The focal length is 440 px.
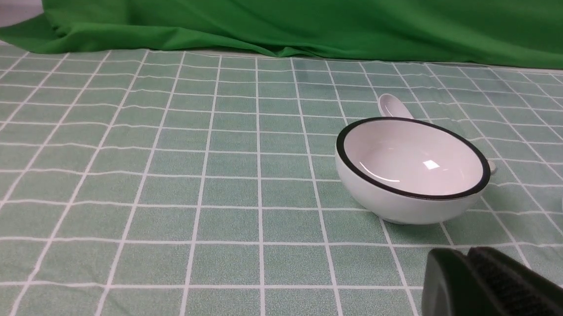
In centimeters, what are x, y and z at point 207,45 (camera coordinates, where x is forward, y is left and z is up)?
(61.5, 10.0, 15.3)

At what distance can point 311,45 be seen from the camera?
0.626 metres

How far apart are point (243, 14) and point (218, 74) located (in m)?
0.109

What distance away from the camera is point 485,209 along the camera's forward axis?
1.209 feet

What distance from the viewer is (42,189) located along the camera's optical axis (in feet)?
1.143

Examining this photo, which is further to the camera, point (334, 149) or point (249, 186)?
point (334, 149)

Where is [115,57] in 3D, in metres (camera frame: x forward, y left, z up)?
(0.572, 0.210, 0.127)

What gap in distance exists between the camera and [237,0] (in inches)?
23.57

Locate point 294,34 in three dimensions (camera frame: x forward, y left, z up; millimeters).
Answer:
(628, -18, 173)

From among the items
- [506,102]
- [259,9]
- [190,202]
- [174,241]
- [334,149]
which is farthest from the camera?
[259,9]

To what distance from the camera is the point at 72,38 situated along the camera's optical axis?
564 mm

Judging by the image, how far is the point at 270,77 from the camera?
0.562m

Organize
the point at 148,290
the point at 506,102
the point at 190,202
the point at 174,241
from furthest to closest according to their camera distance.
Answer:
the point at 506,102 → the point at 190,202 → the point at 174,241 → the point at 148,290

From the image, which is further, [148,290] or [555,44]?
[555,44]

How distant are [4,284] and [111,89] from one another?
27.4cm

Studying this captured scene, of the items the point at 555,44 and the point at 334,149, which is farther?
the point at 555,44

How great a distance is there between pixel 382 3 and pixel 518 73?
22.3 centimetres

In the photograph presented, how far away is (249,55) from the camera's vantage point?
61.6cm

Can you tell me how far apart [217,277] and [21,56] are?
1.411 ft

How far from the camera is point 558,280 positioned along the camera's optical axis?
0.306 m

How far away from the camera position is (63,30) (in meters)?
0.574

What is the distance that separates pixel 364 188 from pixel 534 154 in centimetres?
25.1

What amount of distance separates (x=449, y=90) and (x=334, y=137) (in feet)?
0.686
